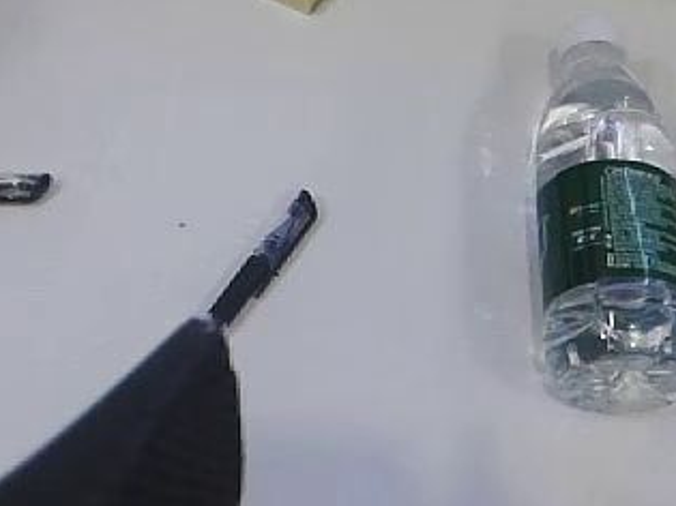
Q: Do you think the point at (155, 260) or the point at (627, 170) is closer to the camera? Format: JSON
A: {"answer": "point at (627, 170)"}
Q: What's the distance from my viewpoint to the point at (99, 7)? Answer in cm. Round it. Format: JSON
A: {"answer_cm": 54}
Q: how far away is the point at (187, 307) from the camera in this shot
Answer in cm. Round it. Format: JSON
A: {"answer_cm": 45}
